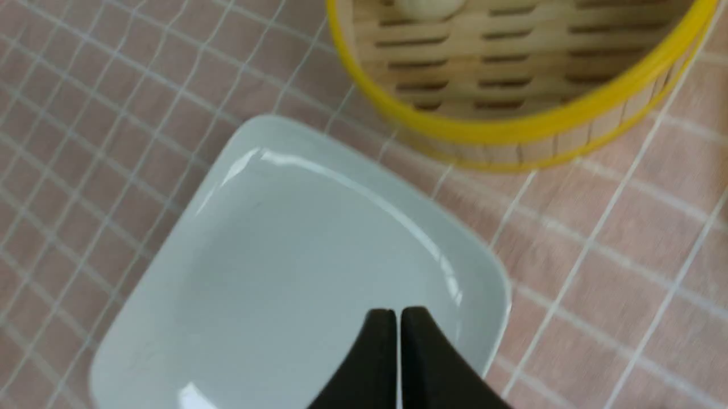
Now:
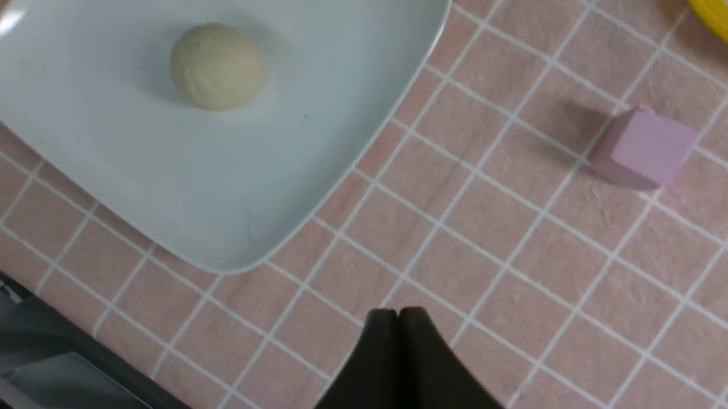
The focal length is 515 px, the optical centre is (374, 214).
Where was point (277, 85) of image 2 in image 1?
hidden
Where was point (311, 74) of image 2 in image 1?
hidden
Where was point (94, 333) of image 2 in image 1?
out of view
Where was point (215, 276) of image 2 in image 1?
out of view
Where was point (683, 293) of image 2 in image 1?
out of view
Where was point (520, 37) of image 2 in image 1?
[595, 325]
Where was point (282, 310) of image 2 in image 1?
out of view
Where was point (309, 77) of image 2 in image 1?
hidden
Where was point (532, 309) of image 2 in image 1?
out of view
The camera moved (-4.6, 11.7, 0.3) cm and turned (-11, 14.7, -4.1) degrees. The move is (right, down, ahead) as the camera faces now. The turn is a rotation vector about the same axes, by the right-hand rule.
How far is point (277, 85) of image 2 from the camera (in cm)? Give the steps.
In image 1: hidden, so can't triangulate
Estimated depth ≈ 32.2 cm
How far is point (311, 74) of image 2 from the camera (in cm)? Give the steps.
In image 1: hidden, so can't triangulate
Estimated depth ≈ 32.0 cm
